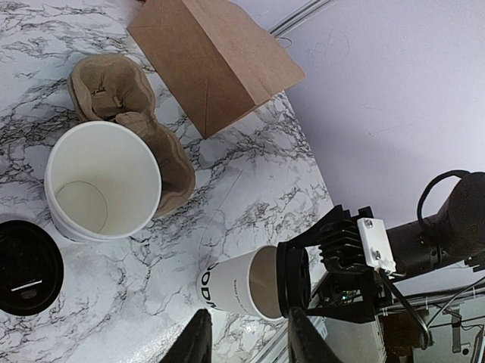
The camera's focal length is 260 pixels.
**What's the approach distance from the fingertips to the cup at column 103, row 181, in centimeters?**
To be level with the cup at column 103, row 181, the gripper must still advance 15.2 centimeters.

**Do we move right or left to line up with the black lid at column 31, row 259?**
In the photo, the black lid at column 31, row 259 is found to the left of the gripper.

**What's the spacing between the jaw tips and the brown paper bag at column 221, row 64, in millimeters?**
Right now, the brown paper bag at column 221, row 64 is 339 millimeters from the gripper tips.

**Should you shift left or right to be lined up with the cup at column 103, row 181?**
To grasp the cup at column 103, row 181, the jaws have to slide left.

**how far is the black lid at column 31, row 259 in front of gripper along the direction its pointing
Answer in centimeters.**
The approach depth from the fingertips to the black lid at column 31, row 259 is about 7.3 centimeters.

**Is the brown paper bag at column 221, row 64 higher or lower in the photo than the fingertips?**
In the photo, the brown paper bag at column 221, row 64 appears higher than the fingertips.

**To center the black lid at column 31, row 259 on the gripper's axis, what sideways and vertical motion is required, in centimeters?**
The in-plane displacement from the gripper axis to the black lid at column 31, row 259 amounts to 21.2 centimeters left and 5.3 centimeters down.

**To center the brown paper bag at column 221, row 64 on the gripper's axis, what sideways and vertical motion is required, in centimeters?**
To line the gripper up with the brown paper bag at column 221, row 64 in its own frame, it should move 3.9 centimeters left and 10.5 centimeters up.

